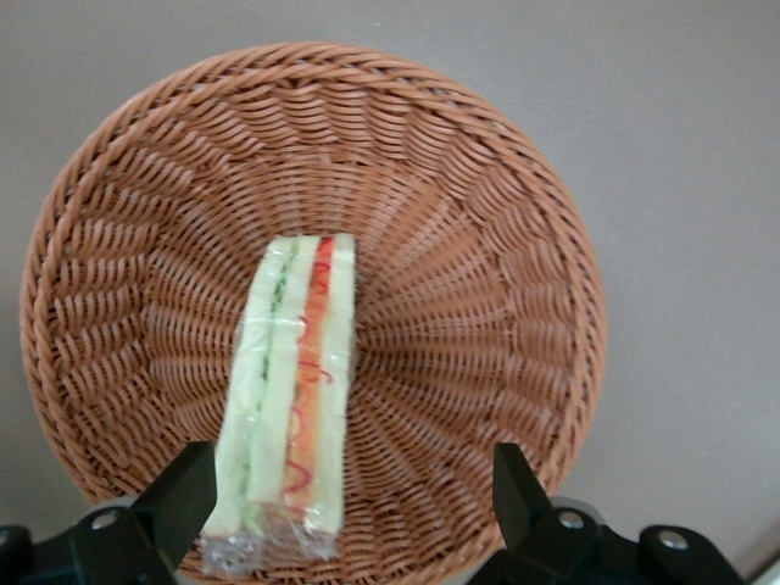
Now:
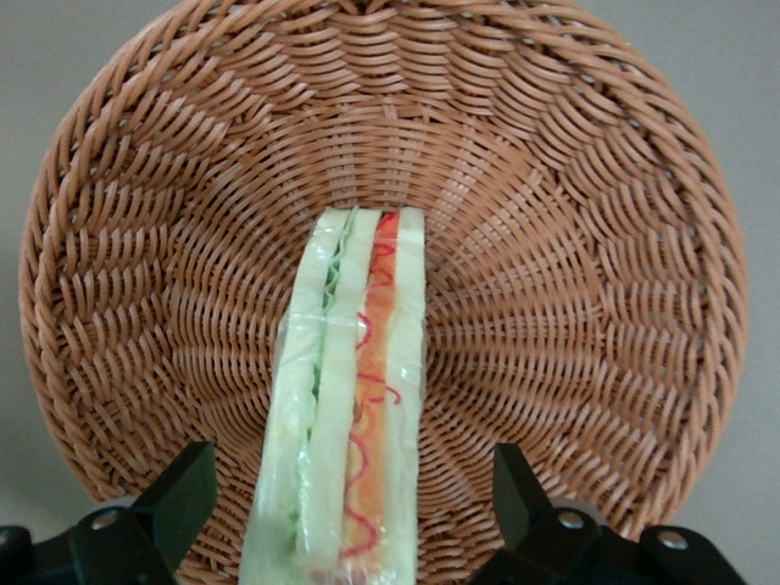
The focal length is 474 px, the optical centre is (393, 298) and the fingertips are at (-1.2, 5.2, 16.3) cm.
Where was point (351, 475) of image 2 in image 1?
[291, 435]
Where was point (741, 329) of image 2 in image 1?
[601, 318]
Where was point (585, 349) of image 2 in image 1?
[496, 343]
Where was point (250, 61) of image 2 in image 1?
[210, 123]
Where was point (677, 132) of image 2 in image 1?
[535, 169]
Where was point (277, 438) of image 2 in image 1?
[233, 409]
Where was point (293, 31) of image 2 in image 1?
[242, 100]
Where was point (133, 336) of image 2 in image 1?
[115, 349]
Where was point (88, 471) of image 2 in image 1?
[77, 464]
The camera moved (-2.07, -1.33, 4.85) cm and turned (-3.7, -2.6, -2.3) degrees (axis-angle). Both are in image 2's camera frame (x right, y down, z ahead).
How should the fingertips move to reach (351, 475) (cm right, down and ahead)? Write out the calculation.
In image 1: (291, 435)
Lens distortion: small
With the camera's turn undone = (291, 435) rotated by (3.7, 2.6, 2.3) degrees = (310, 398)
Parallax in y = 398 - 475 = -77 px
Pixels from centre = 398 - 298 = 100 px
Depth = (focal length · move down - pixels from centre · move ahead) / parallax = (474 · (-1.33) - 100 · 4.85) / (-77) = (-630.42 - 485) / (-77) = -1115.42 / (-77) = 14.5 cm
Right of the camera = (x - centre x) · depth / focal length = (351 - 393) · 14.5 / 474 = -1.3 cm
Down from the camera = (y - centre y) · depth / focal length = (475 - 298) · 14.5 / 474 = 5.4 cm
Offset = (right, down, depth) - fingertips = (-1.3, 5.4, 14.5) - (-1.2, 5.2, 16.3) = (-0.1, 0.2, -1.8) cm
Between the fingers? yes
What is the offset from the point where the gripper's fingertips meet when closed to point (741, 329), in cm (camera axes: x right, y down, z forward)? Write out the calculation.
In image 1: (601, 318)
Lens distortion: small
With the camera's turn undone = (601, 318) rotated by (3.7, 2.6, 2.3) degrees = (627, 296)
Parallax in x = 627 - 741 = -114 px
Pixels from centre = 627 - 393 = 234 px
Depth = (focal length · move right - pixels from centre · move ahead) / parallax = (474 · (-2.07) - 234 · 4.85) / (-114) = (-981.18 - 1134.9) / (-114) = -2116.08 / (-114) = 18.6 cm
Right of the camera = (x - centre x) · depth / focal length = (741 - 393) · 18.6 / 474 = 13.7 cm
Down from the camera = (y - centre y) · depth / focal length = (329 - 298) · 18.6 / 474 = 1.2 cm
Offset = (right, down, depth) - fingertips = (13.7, 1.2, 18.6) - (-1.2, 5.2, 16.3) = (14.9, -4.0, 2.3) cm
Between the fingers? no
